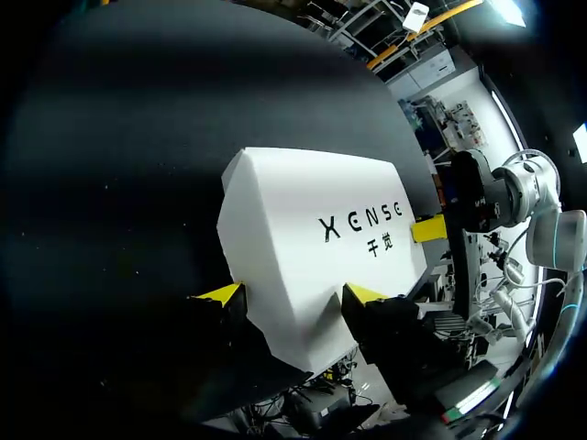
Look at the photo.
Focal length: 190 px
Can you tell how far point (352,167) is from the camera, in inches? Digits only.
6.3
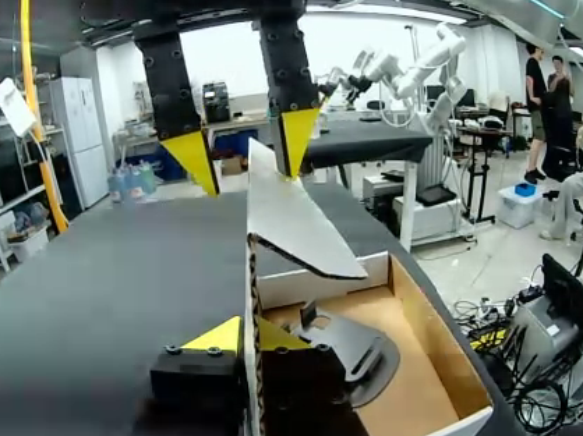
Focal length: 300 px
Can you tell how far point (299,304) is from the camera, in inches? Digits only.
11.2
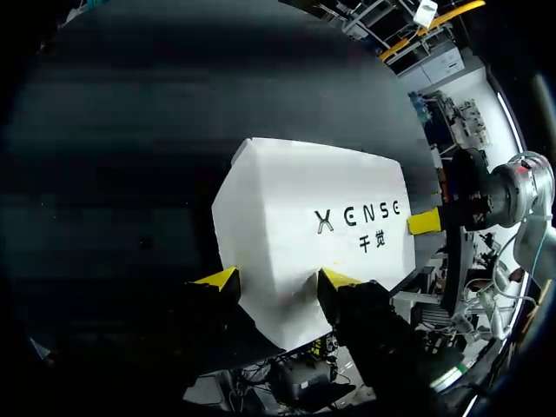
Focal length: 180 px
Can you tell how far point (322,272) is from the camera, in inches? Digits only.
4.1
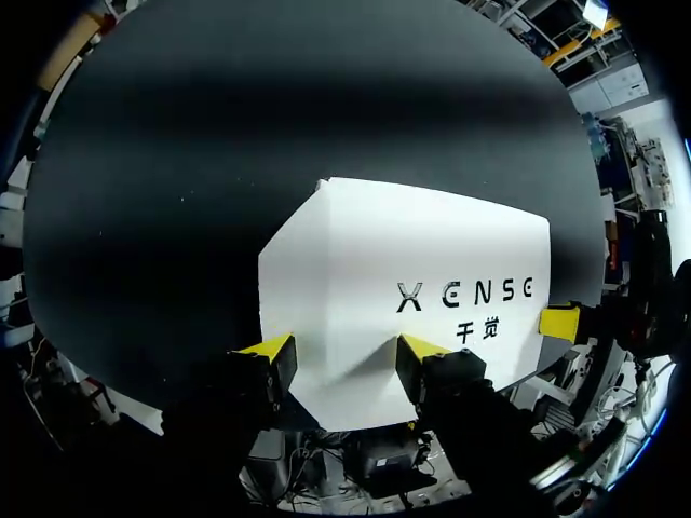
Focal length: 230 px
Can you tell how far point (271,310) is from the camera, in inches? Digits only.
4.2
